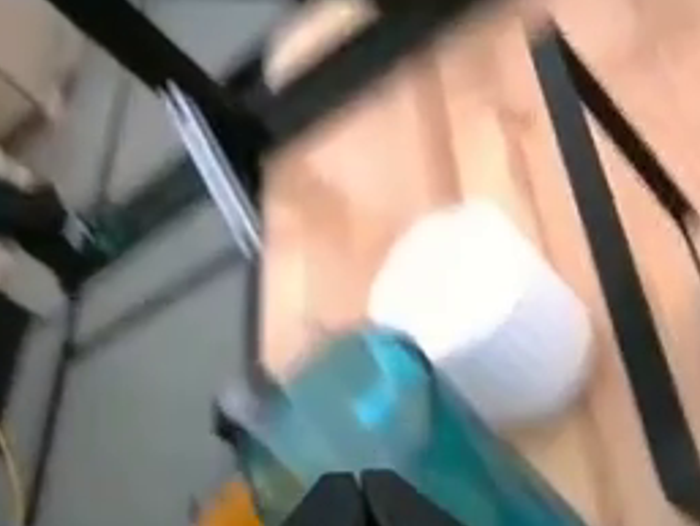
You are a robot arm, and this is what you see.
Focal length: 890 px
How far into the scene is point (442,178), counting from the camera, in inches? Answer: Close to 25.0 in.
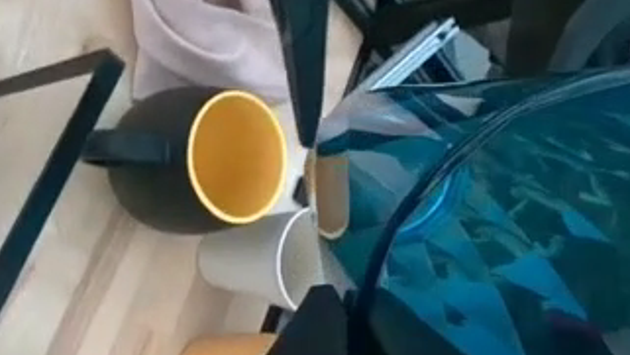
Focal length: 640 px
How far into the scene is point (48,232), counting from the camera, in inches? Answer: Close to 16.7 in.
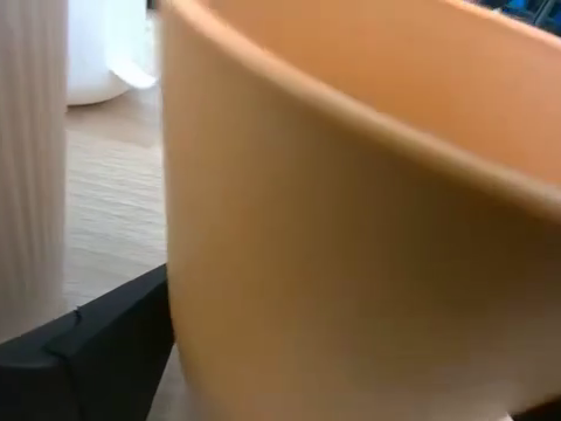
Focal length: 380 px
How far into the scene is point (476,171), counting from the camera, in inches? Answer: Close to 1.6 in.
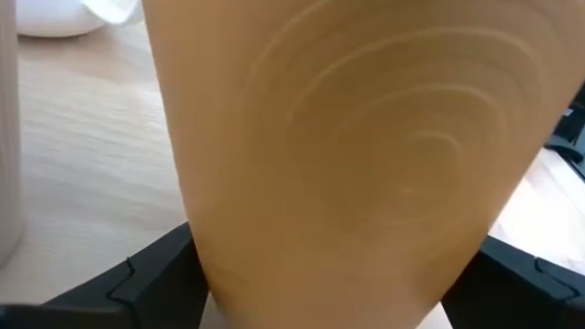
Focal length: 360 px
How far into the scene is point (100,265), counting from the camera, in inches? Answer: Close to 4.1 in.
